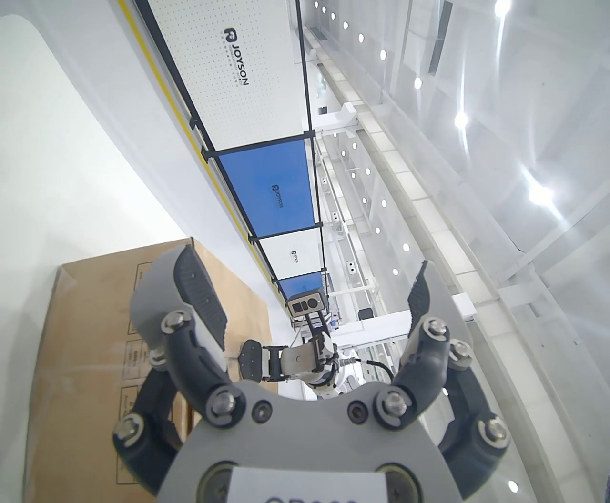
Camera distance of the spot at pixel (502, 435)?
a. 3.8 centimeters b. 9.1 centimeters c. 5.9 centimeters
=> c
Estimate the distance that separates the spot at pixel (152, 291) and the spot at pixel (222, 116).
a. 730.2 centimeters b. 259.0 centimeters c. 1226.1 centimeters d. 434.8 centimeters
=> b
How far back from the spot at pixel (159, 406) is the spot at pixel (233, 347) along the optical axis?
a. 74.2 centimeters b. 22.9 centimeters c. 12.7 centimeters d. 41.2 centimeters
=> b
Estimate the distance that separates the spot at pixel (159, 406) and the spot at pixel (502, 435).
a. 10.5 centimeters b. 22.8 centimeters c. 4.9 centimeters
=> a
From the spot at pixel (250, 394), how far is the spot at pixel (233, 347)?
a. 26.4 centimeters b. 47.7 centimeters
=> a
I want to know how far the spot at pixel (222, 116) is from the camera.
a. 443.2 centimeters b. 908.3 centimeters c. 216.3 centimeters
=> c
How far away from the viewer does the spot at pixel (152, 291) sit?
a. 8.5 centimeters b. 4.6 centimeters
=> a
